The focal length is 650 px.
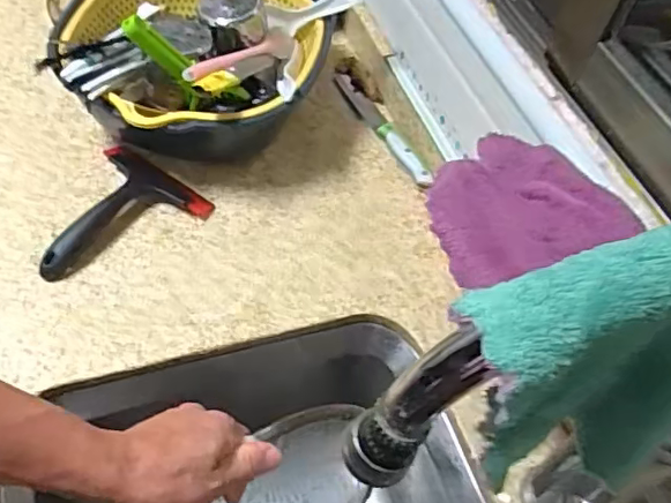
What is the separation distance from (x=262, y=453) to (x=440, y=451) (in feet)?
0.664

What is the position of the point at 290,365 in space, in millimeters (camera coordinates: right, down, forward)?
(-44, 111, 631)

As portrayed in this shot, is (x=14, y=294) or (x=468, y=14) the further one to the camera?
(x=468, y=14)

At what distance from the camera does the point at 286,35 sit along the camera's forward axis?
29.70 inches

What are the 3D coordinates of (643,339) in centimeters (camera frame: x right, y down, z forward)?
(10.7, 3.1, 23.2)

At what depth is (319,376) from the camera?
2.107 feet

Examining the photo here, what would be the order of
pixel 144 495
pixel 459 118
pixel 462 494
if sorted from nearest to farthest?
pixel 144 495 → pixel 462 494 → pixel 459 118

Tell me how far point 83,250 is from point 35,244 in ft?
0.173

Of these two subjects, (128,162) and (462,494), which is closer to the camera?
(462,494)

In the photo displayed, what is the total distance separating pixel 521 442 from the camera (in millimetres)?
278

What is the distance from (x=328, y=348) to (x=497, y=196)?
0.259 metres

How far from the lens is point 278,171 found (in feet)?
2.361

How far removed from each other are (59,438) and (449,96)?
1.726ft

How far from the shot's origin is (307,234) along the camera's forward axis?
678mm

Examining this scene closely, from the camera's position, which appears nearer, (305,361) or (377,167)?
(305,361)

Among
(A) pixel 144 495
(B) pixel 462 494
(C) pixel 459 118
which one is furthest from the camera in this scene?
(C) pixel 459 118

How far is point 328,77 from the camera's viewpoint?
2.693 ft

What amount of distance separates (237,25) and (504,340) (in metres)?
0.572

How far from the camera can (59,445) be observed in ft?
1.201

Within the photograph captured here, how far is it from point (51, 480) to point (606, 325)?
1.023 feet

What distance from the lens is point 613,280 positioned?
21.8 centimetres

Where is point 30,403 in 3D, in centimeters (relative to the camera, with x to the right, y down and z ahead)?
(-17.7, 8.8, 36.8)

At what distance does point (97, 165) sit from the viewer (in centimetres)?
70.0
